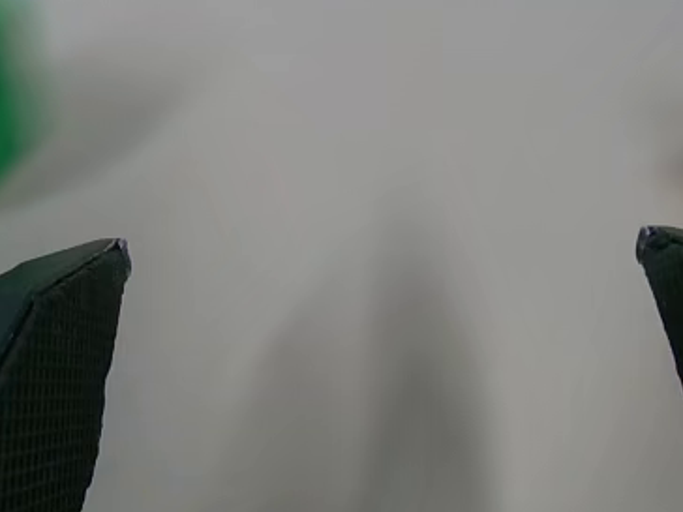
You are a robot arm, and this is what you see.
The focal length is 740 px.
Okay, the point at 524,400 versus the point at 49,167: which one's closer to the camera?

The point at 524,400.

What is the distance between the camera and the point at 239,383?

14.4 centimetres.

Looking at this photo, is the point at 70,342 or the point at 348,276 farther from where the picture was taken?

The point at 348,276.

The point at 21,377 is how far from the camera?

6.7 centimetres.

